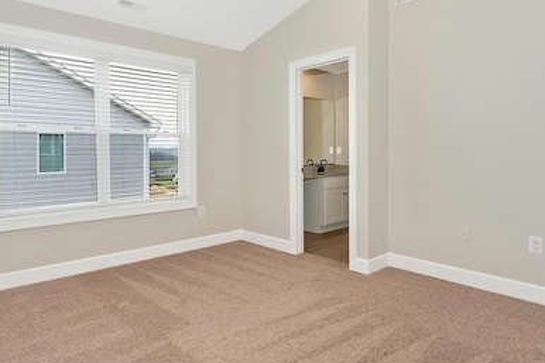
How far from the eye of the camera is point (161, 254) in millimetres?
4452

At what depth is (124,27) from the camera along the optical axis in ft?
13.2

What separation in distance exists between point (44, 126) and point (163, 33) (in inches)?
63.7

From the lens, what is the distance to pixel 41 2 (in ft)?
11.3

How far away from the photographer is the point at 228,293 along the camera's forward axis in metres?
3.33

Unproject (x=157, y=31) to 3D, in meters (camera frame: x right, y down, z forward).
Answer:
(-1.29, -1.69, 4.26)

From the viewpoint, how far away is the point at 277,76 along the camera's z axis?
459 cm

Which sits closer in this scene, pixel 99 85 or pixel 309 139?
pixel 99 85

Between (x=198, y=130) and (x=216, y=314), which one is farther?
(x=198, y=130)

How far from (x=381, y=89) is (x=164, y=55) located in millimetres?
2460

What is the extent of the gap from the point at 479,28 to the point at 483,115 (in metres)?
0.74

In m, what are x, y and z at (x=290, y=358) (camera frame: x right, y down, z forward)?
(0.10, 1.02, 2.28)

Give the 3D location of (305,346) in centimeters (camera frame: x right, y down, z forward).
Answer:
(21, 101, 240)

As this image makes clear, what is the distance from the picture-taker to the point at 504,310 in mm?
2888

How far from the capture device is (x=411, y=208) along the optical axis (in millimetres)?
3767

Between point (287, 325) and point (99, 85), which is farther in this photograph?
point (99, 85)

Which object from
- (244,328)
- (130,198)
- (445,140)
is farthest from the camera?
(130,198)

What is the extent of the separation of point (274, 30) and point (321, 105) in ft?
7.65

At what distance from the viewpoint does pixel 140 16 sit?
3937 mm

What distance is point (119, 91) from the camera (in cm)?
411

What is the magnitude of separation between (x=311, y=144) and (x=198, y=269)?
11.3ft

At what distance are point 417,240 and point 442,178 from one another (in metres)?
0.67

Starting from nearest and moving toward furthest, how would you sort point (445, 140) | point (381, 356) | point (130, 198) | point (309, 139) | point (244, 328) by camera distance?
point (381, 356) < point (244, 328) < point (445, 140) < point (130, 198) < point (309, 139)
